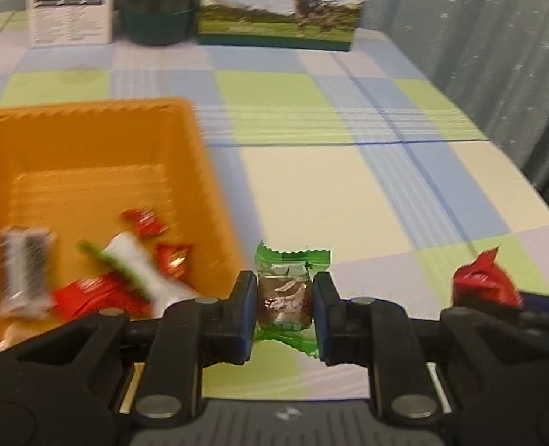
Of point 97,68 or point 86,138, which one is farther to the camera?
point 97,68

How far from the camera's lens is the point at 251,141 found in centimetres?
49.9

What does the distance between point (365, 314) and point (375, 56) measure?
0.73 meters

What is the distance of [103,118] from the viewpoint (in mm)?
395

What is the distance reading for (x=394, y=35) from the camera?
0.96 m

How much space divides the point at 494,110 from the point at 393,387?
138.9 centimetres

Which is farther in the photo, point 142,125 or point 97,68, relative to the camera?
point 97,68

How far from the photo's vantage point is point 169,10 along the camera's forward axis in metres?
0.60

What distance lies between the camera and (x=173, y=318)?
0.10 m

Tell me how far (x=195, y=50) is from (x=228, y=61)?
59 mm

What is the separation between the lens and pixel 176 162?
0.40 metres

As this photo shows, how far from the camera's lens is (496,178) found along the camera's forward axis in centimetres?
53.9

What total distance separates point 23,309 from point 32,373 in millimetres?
258

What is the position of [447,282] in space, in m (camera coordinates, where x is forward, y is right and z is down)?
(0.402, 0.168, 0.060)

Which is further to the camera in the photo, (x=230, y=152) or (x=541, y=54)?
(x=541, y=54)

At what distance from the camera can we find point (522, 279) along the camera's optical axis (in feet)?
1.36

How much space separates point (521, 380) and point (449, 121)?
0.63 metres

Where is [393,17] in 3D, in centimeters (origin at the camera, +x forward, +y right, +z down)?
(92.2, 28.1, -47.9)

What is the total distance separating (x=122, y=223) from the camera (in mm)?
381

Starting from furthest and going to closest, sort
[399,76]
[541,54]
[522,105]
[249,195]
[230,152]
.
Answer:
[522,105] → [541,54] → [399,76] → [230,152] → [249,195]

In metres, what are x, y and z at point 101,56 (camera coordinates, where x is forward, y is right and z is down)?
(0.580, -0.260, -0.240)

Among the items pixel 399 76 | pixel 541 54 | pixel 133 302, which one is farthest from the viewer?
pixel 541 54

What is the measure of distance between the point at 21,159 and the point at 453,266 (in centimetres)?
44.8
